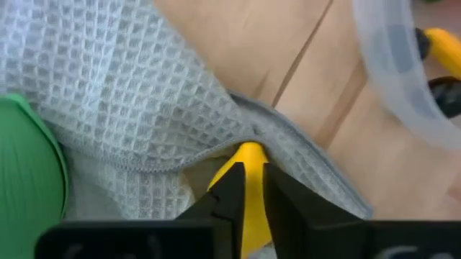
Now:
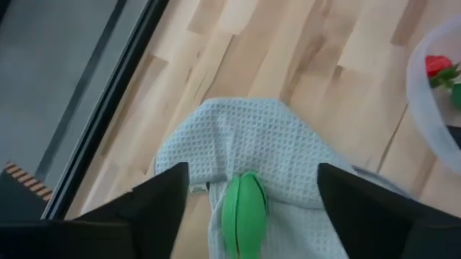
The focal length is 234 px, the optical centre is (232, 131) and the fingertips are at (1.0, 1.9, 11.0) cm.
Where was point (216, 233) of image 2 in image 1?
out of view
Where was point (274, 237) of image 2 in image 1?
[88, 215]
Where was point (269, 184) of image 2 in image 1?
[66, 123]
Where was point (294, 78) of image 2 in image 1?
out of view
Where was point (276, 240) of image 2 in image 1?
[89, 216]
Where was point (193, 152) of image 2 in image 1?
out of view
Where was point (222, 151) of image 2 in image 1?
out of view
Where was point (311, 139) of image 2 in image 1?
[153, 30]
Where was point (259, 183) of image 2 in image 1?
[32, 116]
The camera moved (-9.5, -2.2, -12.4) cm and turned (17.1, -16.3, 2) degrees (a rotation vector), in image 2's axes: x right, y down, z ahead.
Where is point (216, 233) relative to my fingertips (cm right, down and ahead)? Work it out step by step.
Match in image 1: out of view, so can't triangulate
Depth by eye ≈ 28.7 cm
Right of the camera = (x - centre x) × depth / focal length = (216 - 232) × 28.7 / 234 = -2.0 cm
Down from the camera = (y - centre y) × depth / focal length = (233 - 131) × 28.7 / 234 = 12.5 cm
Offset = (right, down, depth) - fingertips = (-2.0, 12.5, 28.7) - (1.0, 1.9, 11.0) = (-3.0, 10.6, 17.7) cm
Would the fingertips close on that exact spot? no
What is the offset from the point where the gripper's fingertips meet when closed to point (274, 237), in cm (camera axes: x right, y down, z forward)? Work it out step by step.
Match in image 1: (88, 215)
Lens distortion: small
With the camera's turn undone = (88, 215) rotated by (-17.1, 16.3, -2) degrees = (157, 293)
Parallax in x = 157 - 274 = -117 px
Pixels from centre = 157 - 232 = -75 px
Depth = (focal length × move right - pixels from centre × move ahead) / parallax = (234 × (-9.5) - (-75) × (-12.4)) / (-117) = (-2223 - 930) / (-117) = -3153 / (-117) = 26.9 cm
Right of the camera = (x - centre x) × depth / focal length = (274 - 232) × 26.9 / 234 = 4.8 cm
Down from the camera = (y - centre y) × depth / focal length = (237 - 131) × 26.9 / 234 = 12.2 cm
Offset = (right, down, depth) - fingertips = (4.8, 12.2, 26.9) - (1.0, 1.9, 11.0) = (3.8, 10.3, 15.9) cm
Would the fingertips close on that exact spot? no
